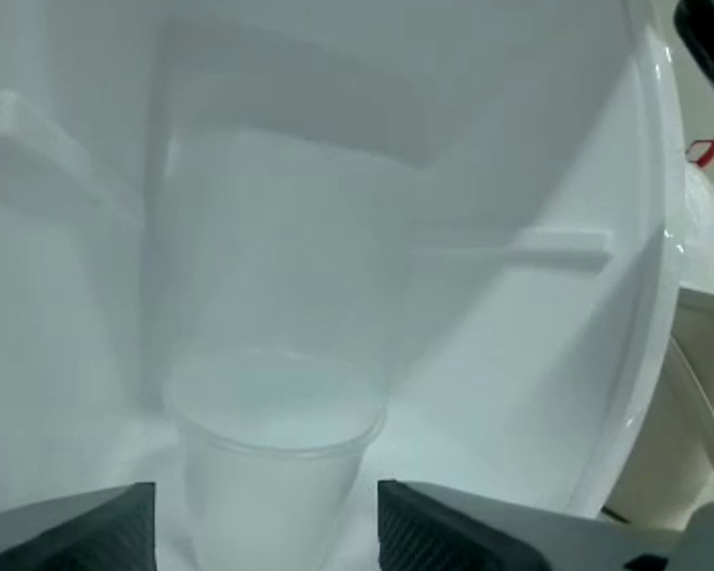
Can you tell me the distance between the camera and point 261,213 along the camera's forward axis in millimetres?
195

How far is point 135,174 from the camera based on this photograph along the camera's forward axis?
14.9 cm

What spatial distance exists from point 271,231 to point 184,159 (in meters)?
0.071

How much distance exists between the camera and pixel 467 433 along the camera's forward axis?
29.2cm

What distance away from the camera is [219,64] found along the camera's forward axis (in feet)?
0.555

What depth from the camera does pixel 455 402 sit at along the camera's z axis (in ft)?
0.952

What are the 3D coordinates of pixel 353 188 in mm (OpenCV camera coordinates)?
(-1, -69, 225)

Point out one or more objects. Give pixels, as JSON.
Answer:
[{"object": "cup", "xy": [269, 481]}]

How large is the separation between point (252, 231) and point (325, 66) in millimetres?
129

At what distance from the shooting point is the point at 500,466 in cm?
29.3

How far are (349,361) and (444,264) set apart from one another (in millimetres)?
112

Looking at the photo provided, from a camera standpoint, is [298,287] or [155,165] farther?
[298,287]

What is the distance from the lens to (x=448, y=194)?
0.861 ft

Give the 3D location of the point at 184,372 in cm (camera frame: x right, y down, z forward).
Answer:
(-11.2, 5.6, 17.8)

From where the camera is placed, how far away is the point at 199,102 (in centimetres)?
16.6

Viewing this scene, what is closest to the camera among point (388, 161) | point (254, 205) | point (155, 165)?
point (155, 165)

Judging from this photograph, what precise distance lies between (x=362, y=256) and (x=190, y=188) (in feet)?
0.419

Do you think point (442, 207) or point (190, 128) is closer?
point (190, 128)
